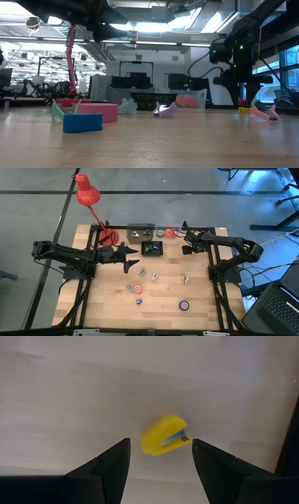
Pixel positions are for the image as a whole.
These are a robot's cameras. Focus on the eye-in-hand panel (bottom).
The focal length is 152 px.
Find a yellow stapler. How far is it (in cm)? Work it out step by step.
Pixel: (163, 435)
Edges: (141, 442), (186, 426)
Span in the image = sqrt((186 - 141)**2 + (442 - 426)**2) = 48 px
True span ~ 3.8 cm
Distance from the camera = focal length * true span / span in the image = 152 * 3.8 / 48 = 12.0 cm
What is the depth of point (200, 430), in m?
0.135
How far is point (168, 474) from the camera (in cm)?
14.1
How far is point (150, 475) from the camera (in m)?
0.140
